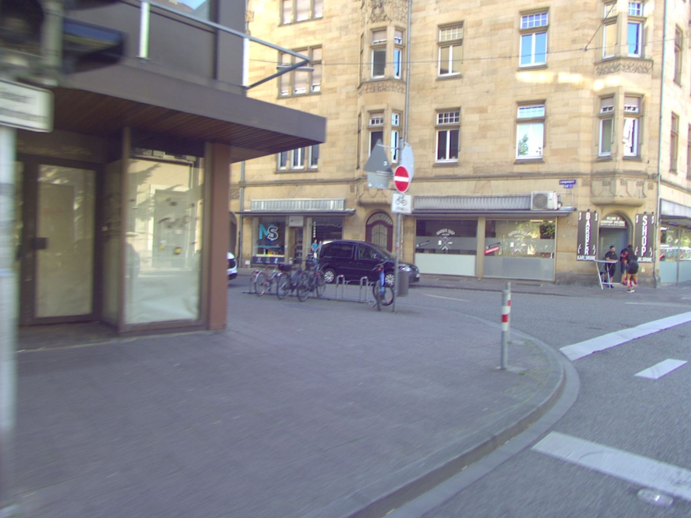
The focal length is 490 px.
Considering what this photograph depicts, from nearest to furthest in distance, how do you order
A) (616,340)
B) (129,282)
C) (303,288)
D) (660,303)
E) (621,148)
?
(129,282) → (616,340) → (303,288) → (660,303) → (621,148)

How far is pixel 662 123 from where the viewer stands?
68.2 feet

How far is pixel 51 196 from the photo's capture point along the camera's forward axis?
6.77m

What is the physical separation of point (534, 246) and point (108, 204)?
18.2m

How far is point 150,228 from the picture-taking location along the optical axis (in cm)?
675

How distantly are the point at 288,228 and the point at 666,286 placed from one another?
57.0 ft

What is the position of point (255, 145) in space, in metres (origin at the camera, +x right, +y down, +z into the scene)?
(-1.42, -1.73, 7.64)

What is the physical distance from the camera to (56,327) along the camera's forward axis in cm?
666

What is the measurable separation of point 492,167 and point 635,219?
625 centimetres

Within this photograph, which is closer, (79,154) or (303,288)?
(79,154)

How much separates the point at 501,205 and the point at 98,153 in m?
17.9

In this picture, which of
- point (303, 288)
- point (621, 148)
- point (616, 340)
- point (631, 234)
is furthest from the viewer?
point (631, 234)

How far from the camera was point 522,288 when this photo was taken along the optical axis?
1890 centimetres

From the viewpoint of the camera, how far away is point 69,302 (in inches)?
275

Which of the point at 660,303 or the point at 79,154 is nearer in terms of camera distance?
the point at 79,154

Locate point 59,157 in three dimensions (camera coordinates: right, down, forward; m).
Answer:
(-4.02, -1.38, 6.77)

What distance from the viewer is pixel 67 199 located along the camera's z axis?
6.89 metres

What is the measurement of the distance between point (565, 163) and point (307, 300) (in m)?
14.0

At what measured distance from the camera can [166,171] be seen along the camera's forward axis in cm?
686

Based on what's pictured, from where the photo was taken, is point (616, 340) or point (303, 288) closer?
point (616, 340)

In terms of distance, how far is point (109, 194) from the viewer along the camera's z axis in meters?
7.05

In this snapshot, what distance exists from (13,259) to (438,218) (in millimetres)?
23139

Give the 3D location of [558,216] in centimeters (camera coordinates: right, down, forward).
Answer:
(899, -171, 2072)
